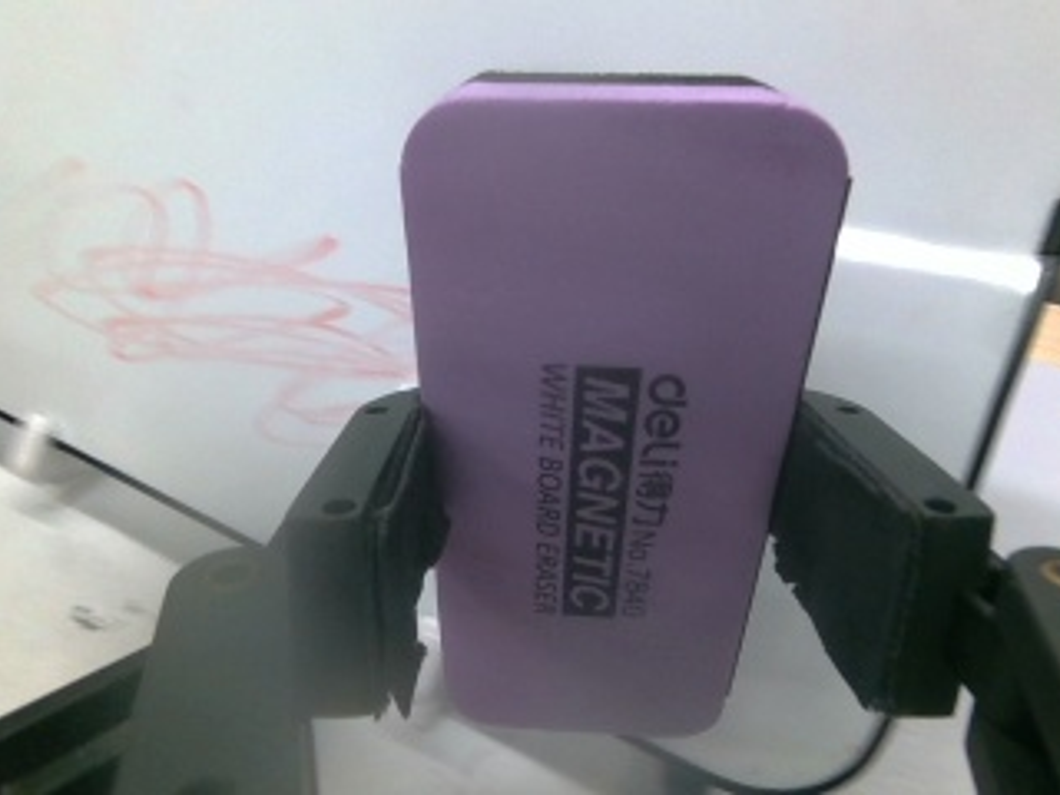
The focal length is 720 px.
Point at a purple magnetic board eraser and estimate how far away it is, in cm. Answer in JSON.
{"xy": [624, 200], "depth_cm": 7.9}
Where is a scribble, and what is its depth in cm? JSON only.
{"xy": [190, 303], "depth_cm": 23.3}
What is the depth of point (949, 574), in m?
0.070
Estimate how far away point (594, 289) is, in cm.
8.3
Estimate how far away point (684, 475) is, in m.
0.091
